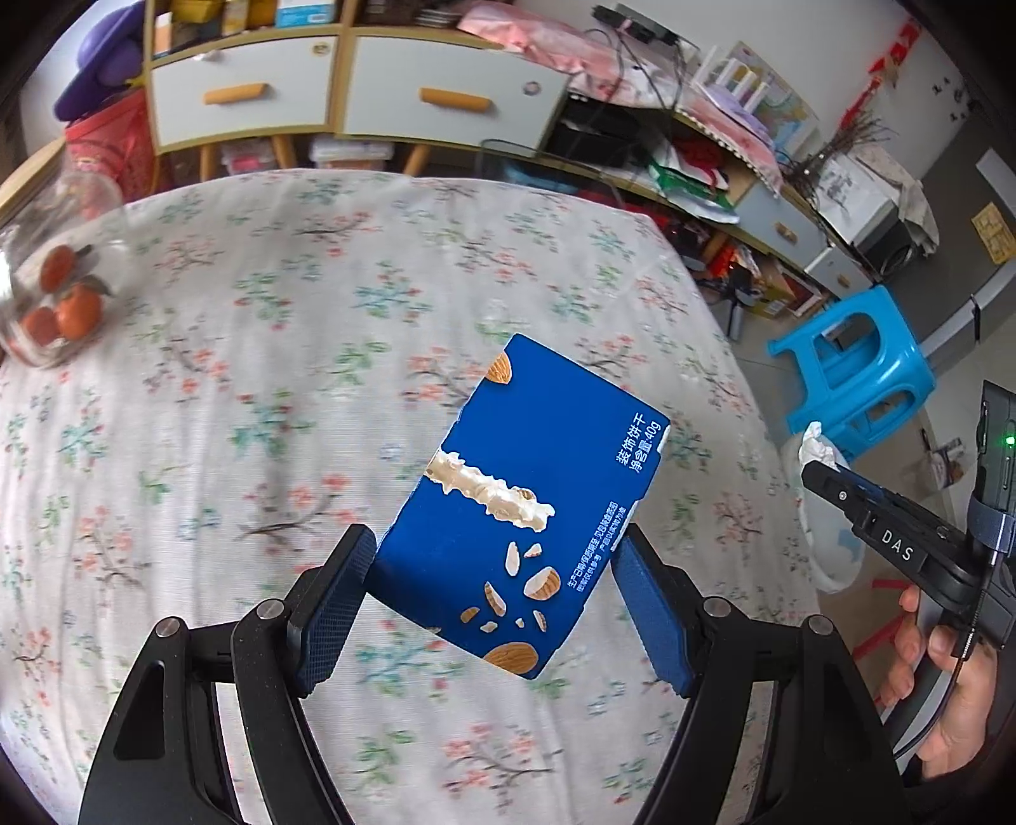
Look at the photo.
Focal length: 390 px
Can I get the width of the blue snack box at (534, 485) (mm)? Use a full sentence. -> For the blue snack box at (534, 485), the width is 53 mm.
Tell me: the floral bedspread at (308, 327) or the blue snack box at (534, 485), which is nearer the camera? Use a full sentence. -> Comparing the floral bedspread at (308, 327) with the blue snack box at (534, 485), the nearer to the camera is the blue snack box.
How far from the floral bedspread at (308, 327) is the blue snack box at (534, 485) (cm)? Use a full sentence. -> The direct distance between the blue snack box at (534, 485) and the floral bedspread at (308, 327) works out to 15.4 cm.
